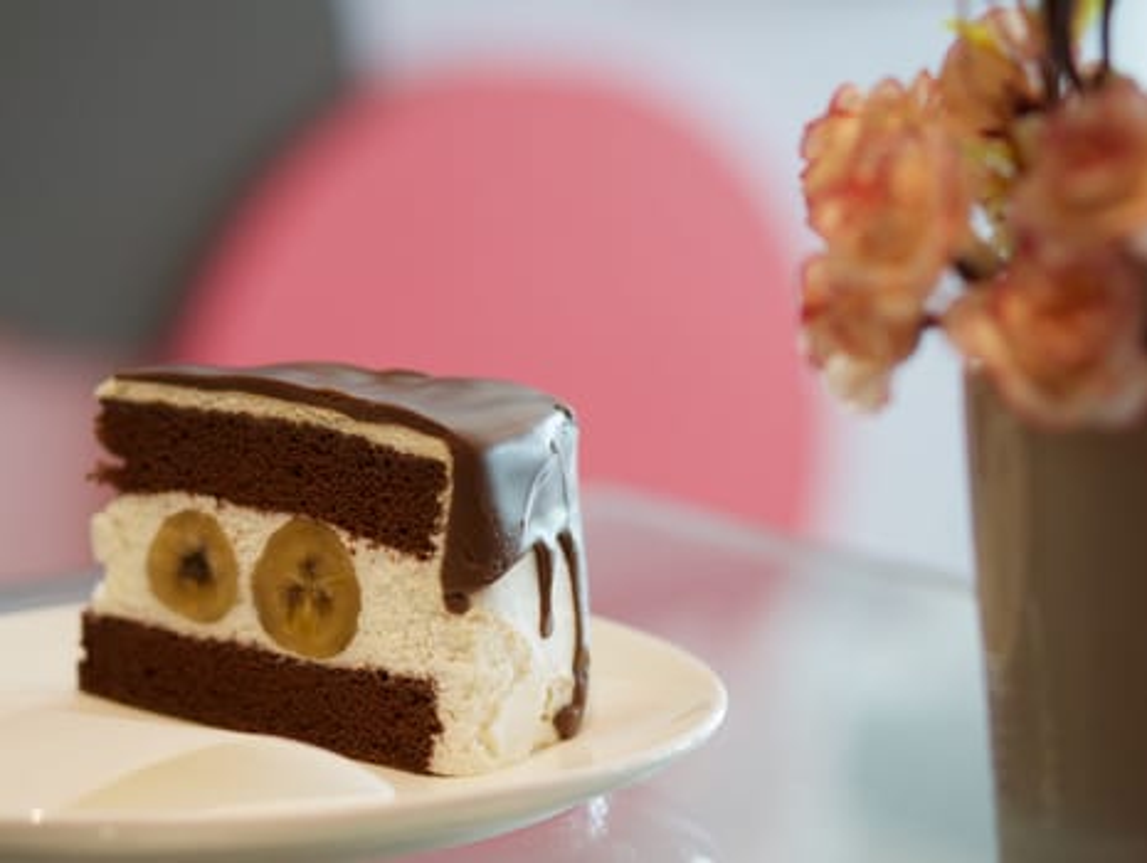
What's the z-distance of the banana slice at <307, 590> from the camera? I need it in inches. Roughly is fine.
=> 25 in.
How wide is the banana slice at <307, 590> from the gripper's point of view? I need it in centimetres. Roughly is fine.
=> 2 cm.
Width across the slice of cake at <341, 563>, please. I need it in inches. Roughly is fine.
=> 3 in.
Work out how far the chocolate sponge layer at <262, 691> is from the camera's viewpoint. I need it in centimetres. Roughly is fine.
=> 63 cm.
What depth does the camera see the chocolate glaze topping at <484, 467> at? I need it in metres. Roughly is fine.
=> 0.58 m.
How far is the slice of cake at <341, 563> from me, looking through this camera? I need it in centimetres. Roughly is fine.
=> 62 cm.
